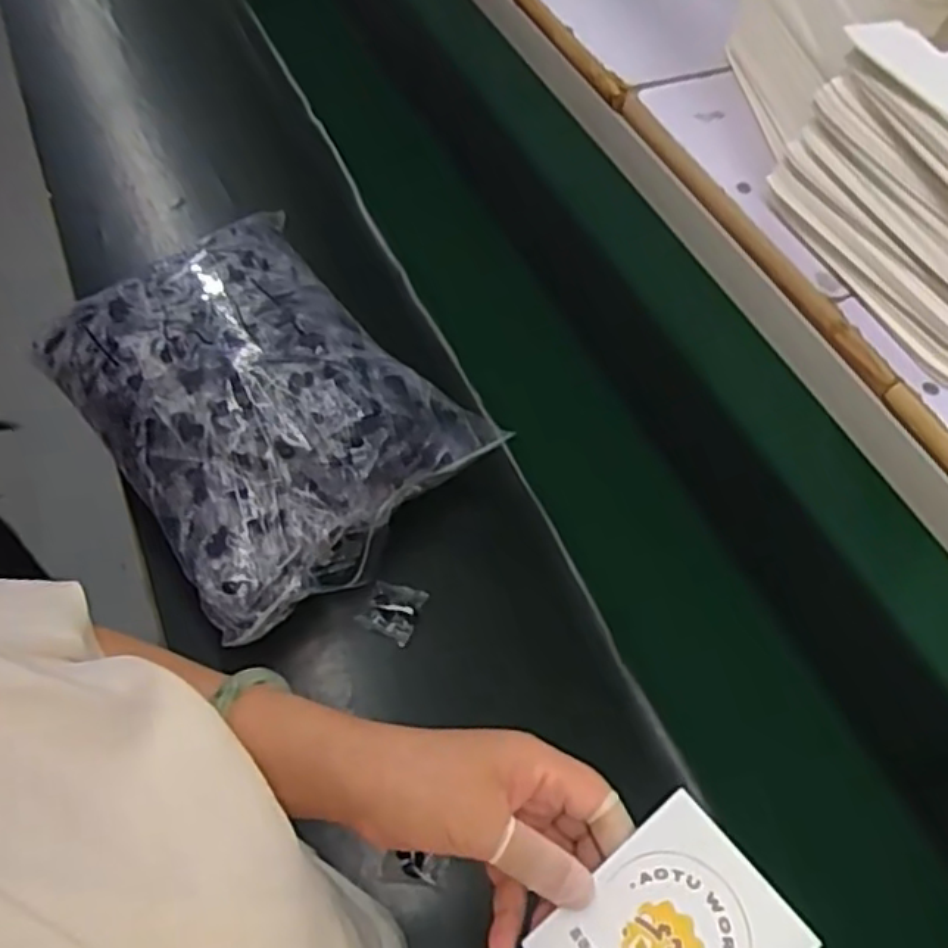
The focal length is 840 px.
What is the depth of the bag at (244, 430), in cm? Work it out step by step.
Edge pixels: (147, 270), (356, 587)
True span: about 37.1 cm
Span in the image = sqrt((356 - 147)^2 + (587 - 270)^2) = 380 px
Distance from the camera = focal length * true span / span in the image = 840 * 37.1 / 380 = 82.0 cm
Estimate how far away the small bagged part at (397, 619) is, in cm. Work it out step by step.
Edge pixels: (423, 590), (394, 643)
True span: about 5.7 cm
Span in the image = sqrt((423 - 394)^2 + (643 - 590)^2) = 60 px
Distance from the camera = focal length * true span / span in the image = 840 * 5.7 / 60 = 79.8 cm
